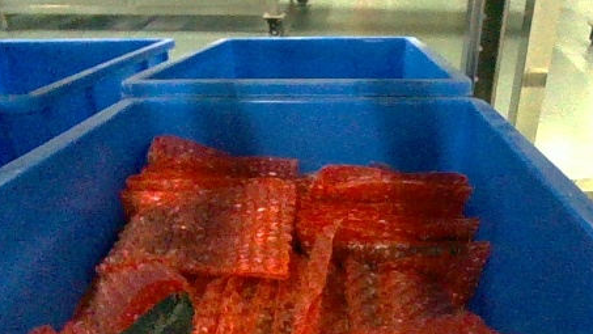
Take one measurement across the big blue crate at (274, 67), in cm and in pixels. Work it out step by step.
True size ≈ 34.2 cm
Edge pixels: (157, 67), (452, 67)
Size in pixels = 452 - 157 = 295 px
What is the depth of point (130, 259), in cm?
36.8
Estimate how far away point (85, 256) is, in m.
0.379
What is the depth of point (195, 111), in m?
0.502
